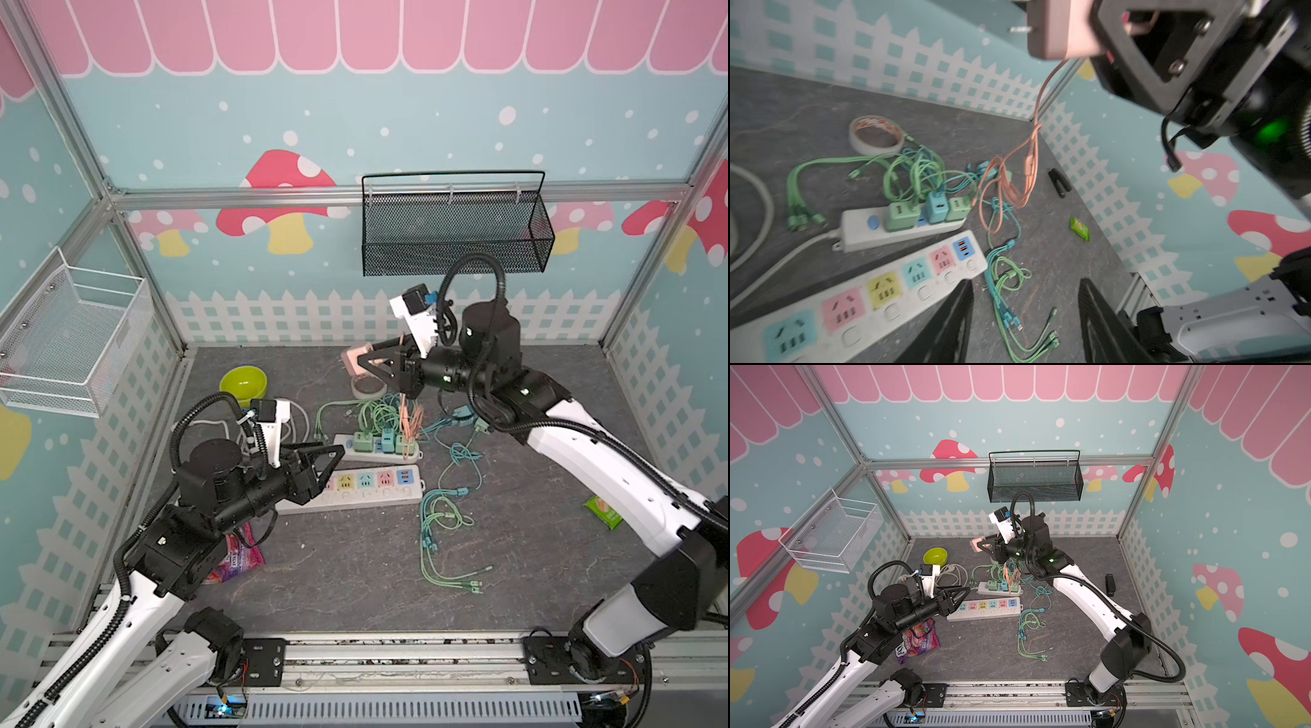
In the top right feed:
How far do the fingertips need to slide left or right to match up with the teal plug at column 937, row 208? 14.0 centimetres to the left, approximately.
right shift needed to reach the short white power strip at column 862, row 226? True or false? false
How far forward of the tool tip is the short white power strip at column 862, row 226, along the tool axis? 17.1 centimetres more.
